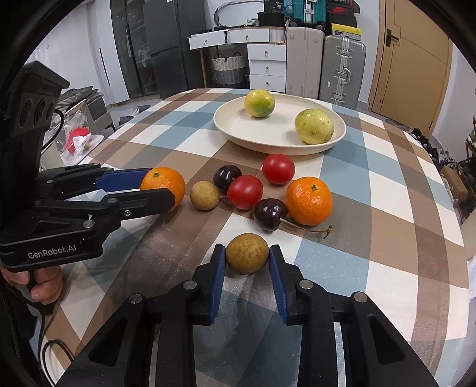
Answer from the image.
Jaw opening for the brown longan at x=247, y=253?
28 mm
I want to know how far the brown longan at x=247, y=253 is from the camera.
108 mm
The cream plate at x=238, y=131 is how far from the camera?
254 mm
